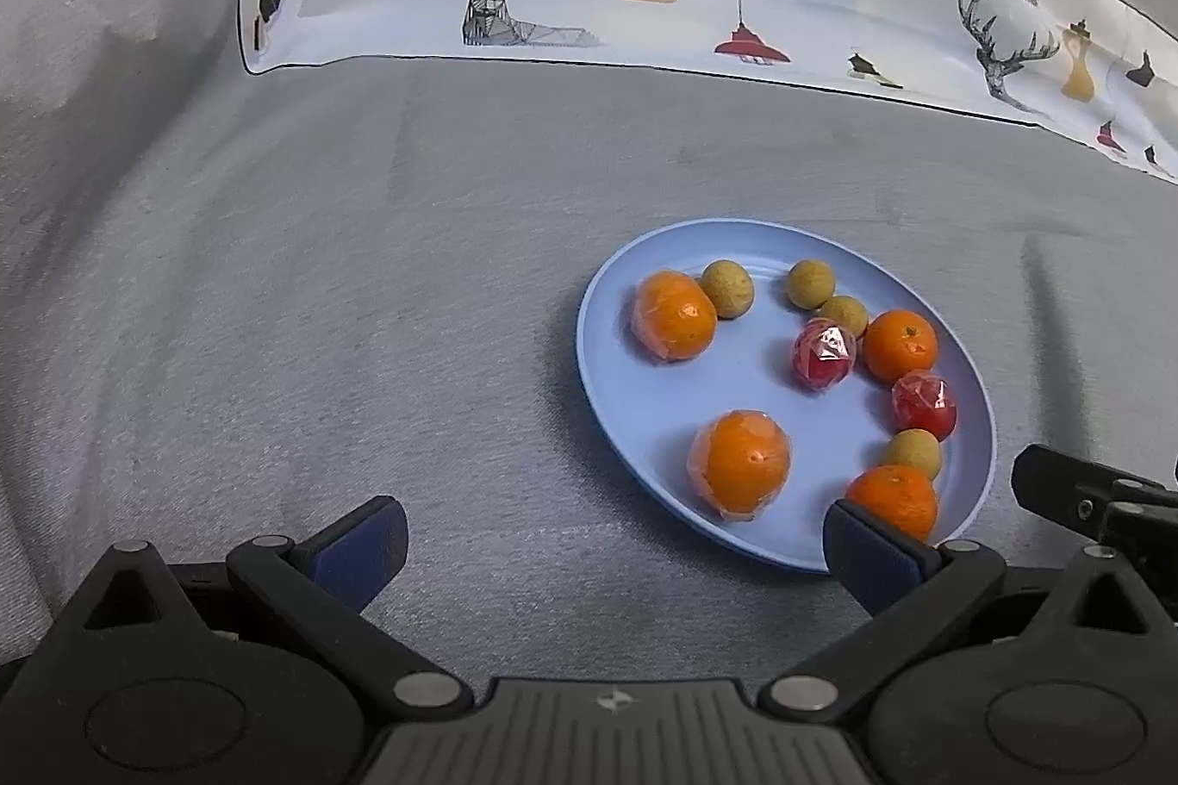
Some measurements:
[request] Looking at the picture, what's the actual width of the orange at x=741, y=456 (millimeters)? Just the number.
[reply] 38
[request] Which one is more in the foreground, the orange at x=741, y=456 or the blue plate?
[reply] orange
[request] Give the depth of the small yellow fruit at x=726, y=284 relative to the camera. [millimeters] Just the number.
[reply] 304
